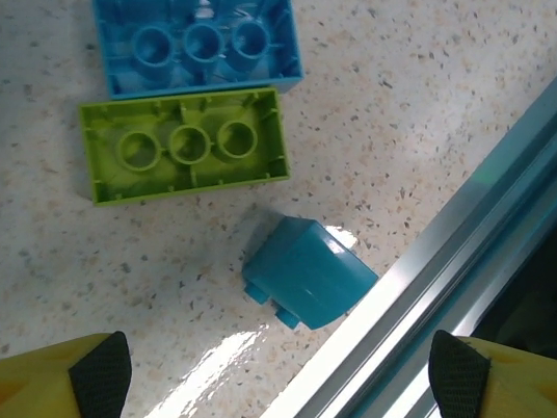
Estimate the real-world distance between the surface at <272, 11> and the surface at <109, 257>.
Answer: 10.5 centimeters
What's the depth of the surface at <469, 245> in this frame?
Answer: 18.9 centimeters
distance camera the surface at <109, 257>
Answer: 14.5 centimeters
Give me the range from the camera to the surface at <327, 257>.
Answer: 13.4 centimeters
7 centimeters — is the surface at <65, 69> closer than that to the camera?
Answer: no
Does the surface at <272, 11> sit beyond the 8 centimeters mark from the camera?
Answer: yes
